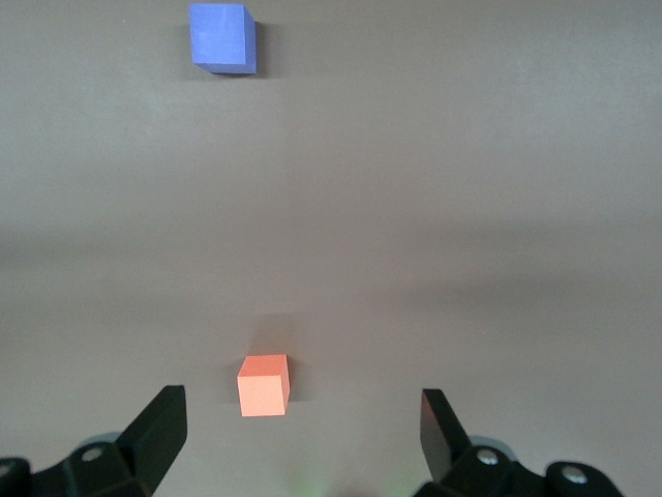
Operator: Which side of the image is free of the blue block at pixel (221, 26), right or left?
Robot: right
Operator: If the blue block at pixel (221, 26) were pushed directly away from the centre of the photo, which way would it move in the image, left or right?
Robot: left
Operator: Calling sorted(objects, key=lambda o: o.y) on pixel coordinates with y pointing down, which is last, the orange block at pixel (263, 378) or the blue block at pixel (221, 26)?
Robot: the orange block
Operator: If you slide a card upward over the picture from the bottom, which of the blue block at pixel (221, 26) or the orange block at pixel (263, 378) disappears later?
Robot: the blue block
